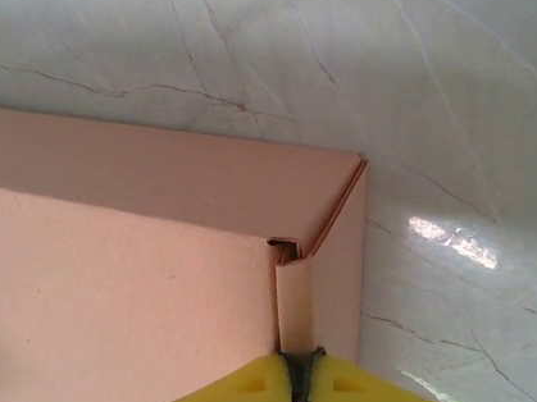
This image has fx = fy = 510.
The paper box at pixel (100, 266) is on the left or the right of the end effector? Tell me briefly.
Left, that's it.
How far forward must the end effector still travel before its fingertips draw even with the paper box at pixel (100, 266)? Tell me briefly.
That'd be 2.2 centimeters.
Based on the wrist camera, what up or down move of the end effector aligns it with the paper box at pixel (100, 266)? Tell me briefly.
That's 1.2 centimeters up, gripper frame.
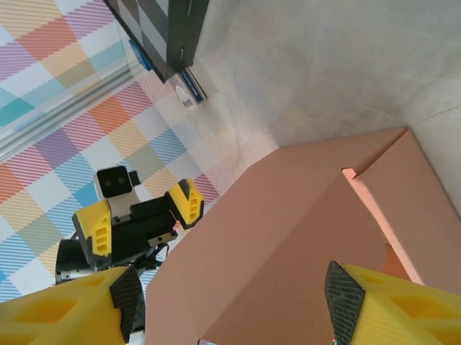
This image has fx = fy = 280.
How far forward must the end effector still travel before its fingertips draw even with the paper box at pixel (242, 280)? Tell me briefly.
That'd be 2.7 centimeters.
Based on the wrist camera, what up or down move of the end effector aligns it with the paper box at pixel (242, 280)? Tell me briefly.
That's 2.9 centimeters down, gripper frame.
